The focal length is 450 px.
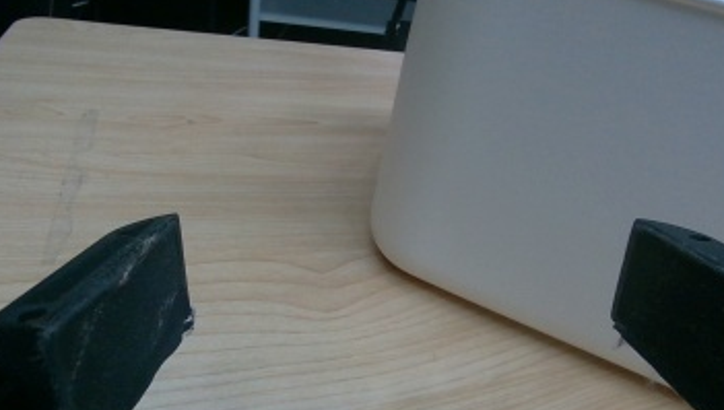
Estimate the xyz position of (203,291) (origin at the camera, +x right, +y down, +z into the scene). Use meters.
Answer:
(-0.070, 0.038, 0.197)

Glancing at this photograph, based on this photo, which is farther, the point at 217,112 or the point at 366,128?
the point at 366,128

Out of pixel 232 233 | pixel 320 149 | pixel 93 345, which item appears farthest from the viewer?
pixel 320 149

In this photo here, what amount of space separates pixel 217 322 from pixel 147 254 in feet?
0.393

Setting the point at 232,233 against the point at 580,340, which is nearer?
the point at 580,340

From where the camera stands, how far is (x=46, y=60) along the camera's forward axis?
352mm

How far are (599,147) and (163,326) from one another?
0.507ft

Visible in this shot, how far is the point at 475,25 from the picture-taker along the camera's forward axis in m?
0.162

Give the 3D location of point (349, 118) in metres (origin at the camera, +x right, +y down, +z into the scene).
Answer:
(-0.010, -0.071, 0.371)

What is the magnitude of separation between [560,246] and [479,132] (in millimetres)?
58

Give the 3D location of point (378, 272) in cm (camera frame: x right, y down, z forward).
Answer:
(0.8, 3.5, 22.8)

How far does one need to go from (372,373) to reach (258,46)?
39.4cm

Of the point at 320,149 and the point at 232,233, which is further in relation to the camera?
the point at 320,149

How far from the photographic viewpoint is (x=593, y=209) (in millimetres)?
174

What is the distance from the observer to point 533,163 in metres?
0.174

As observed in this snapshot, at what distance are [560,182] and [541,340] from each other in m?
0.083

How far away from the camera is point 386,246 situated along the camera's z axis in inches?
8.61

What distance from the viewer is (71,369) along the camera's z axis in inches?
2.20

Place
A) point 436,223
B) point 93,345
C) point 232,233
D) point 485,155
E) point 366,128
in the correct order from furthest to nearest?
1. point 366,128
2. point 232,233
3. point 436,223
4. point 485,155
5. point 93,345

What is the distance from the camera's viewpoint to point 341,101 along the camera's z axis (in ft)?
1.292

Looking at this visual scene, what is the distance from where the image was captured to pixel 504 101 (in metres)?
0.169

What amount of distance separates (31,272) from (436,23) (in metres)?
0.195

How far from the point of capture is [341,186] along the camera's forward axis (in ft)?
0.935
